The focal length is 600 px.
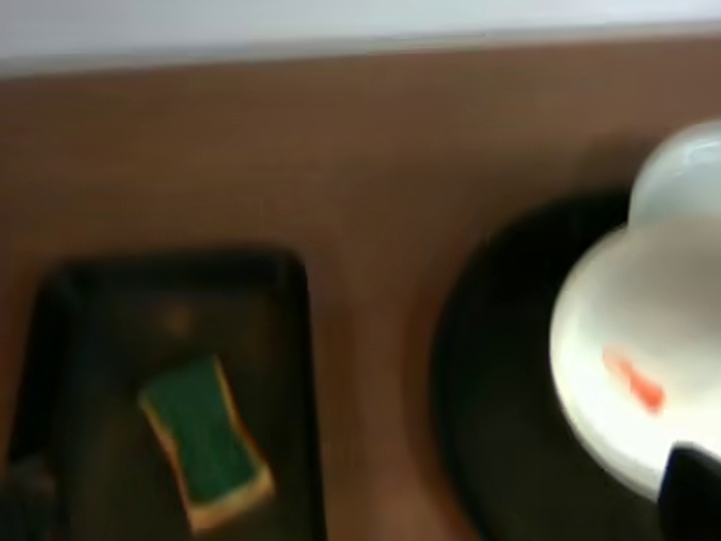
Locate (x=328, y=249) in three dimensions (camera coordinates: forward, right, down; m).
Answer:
(0.487, -0.025, -0.017)

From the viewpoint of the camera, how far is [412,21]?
0.597 meters

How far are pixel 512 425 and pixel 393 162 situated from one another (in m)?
0.247

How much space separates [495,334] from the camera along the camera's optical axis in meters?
0.450

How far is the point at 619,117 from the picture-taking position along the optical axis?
56.9cm

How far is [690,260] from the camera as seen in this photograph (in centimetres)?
42.4

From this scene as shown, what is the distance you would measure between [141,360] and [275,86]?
290mm

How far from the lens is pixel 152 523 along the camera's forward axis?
1.245 feet

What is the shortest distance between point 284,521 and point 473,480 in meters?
0.126

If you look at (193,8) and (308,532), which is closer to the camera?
(308,532)

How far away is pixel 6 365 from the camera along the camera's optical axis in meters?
0.432

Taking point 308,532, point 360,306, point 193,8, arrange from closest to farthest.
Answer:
point 308,532, point 360,306, point 193,8

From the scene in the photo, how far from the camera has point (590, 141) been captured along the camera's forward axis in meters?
0.552

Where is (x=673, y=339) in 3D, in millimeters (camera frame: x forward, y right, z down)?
(427, 225, 50)

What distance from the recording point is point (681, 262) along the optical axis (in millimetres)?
426

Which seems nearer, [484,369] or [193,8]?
[484,369]

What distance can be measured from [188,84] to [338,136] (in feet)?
0.514

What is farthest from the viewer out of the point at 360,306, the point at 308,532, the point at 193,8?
the point at 193,8

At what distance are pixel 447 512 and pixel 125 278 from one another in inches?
11.08

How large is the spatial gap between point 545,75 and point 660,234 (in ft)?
0.792

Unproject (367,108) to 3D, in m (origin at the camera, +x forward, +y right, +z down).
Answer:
(0.565, 0.007, -0.152)

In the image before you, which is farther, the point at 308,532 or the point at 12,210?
the point at 12,210

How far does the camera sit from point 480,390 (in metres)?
0.428
